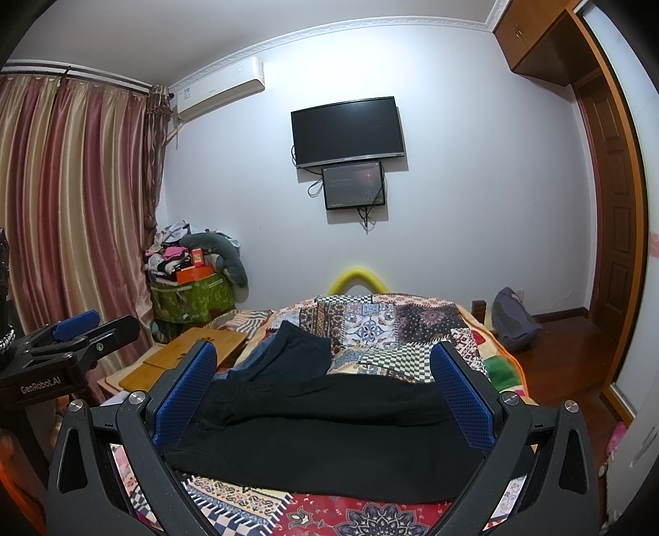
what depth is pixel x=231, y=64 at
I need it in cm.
149.9 cm
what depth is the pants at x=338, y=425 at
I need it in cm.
39.6 cm
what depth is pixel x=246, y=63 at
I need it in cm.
143.1 cm
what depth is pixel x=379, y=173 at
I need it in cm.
151.3 cm
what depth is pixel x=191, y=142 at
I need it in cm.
184.9 cm
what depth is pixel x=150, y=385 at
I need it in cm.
65.3 cm
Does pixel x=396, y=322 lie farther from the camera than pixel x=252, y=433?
Yes
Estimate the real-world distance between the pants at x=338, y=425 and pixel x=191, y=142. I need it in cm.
236.9 cm
